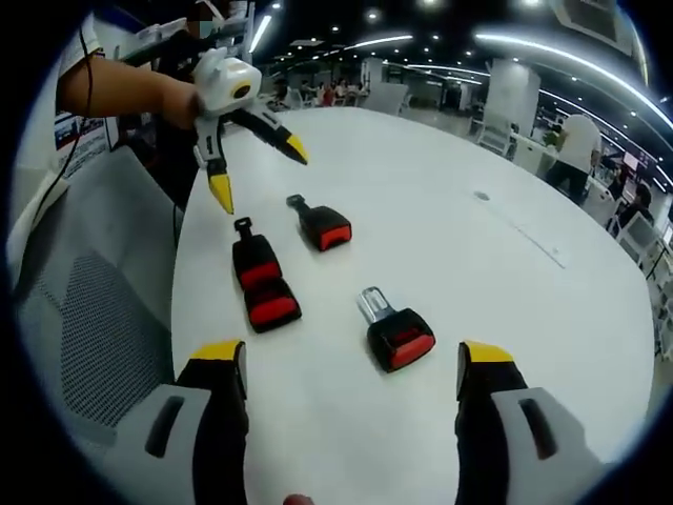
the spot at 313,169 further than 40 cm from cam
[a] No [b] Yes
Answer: [b]
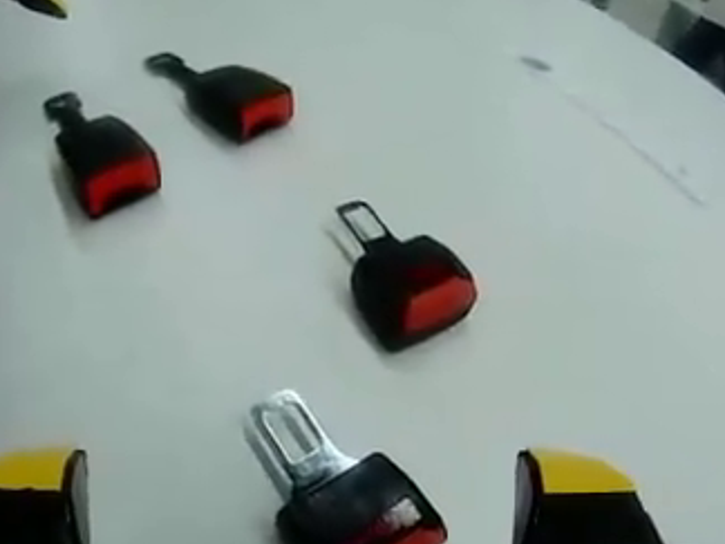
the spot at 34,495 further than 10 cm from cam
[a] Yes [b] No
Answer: [b]
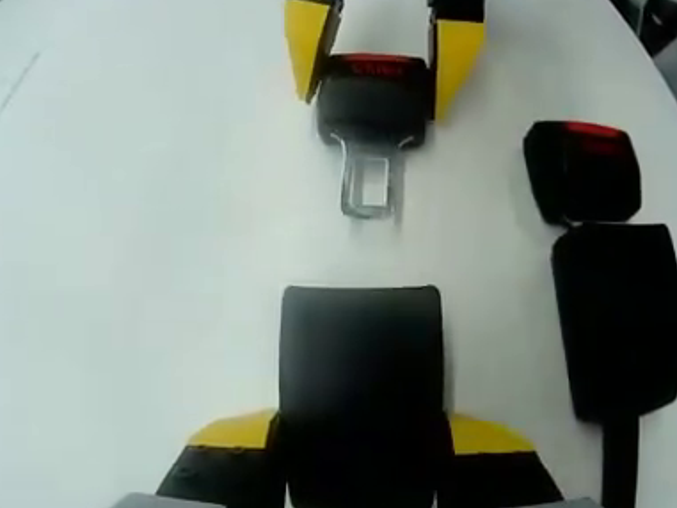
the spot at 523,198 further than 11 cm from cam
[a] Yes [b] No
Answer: [a]
